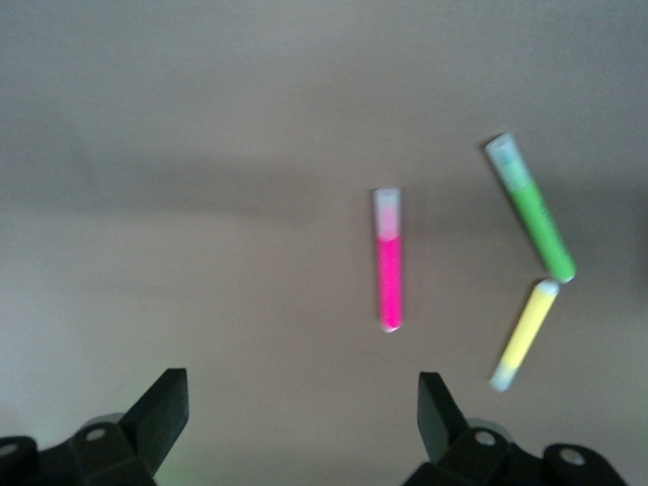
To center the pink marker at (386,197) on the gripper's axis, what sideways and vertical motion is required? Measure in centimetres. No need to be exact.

5 centimeters right; 9 centimeters up

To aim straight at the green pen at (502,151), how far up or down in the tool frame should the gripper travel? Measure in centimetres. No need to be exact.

11 centimeters up

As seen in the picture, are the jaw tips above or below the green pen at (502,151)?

below

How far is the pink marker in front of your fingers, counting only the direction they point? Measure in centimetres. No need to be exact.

11 centimeters

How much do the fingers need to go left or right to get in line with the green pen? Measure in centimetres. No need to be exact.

12 centimeters right

